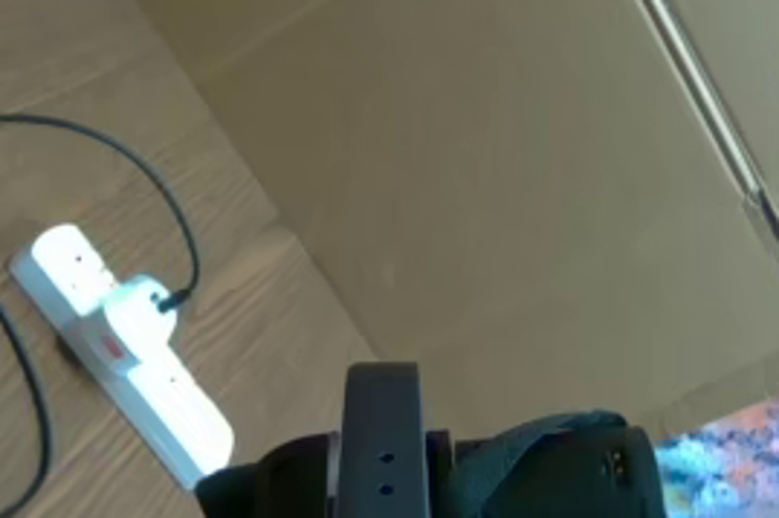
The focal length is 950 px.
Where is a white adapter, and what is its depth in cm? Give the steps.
Position in the image: (114, 325)
Edge pixels: (95, 379), (175, 316)
Size in the image = √((175 − 95)² + (379 − 316)²) = 102 px
True size ≈ 6.8 cm
Distance = focal length × true size / size in the image = 950 × 6.8 / 102 = 63.3 cm
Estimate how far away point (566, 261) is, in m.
0.984
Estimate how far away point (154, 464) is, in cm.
65.6
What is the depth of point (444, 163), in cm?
96.9
